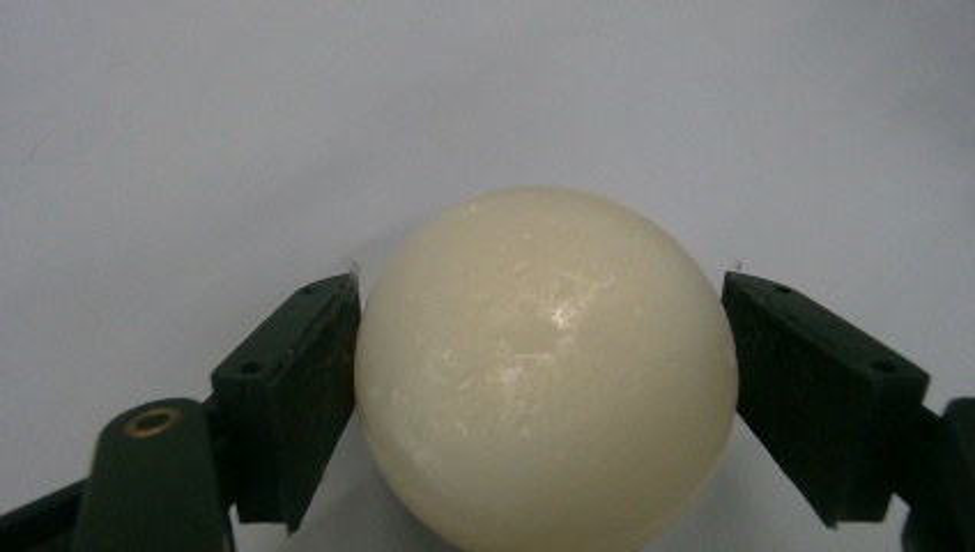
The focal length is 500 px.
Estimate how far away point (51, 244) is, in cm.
12.4
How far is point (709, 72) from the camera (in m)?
0.156
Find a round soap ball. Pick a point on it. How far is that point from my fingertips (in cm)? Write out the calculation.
Where the fingertips would meet: pixel (530, 309), depth: about 11.4 cm
Round soap ball: pixel (546, 371), depth: about 6.8 cm
Forward = object depth - fingertip depth = 6.8 - 11.4 = -4.6 cm
Right of the fingertips: about -0.2 cm
Down from the fingertips: about 0.5 cm
Distance = sqrt(forward^2 + right^2 + down^2) = sqrt((-4.6)^2 + (-0.2)^2 + 0.5^2) = 4.6 cm
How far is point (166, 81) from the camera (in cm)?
14.7
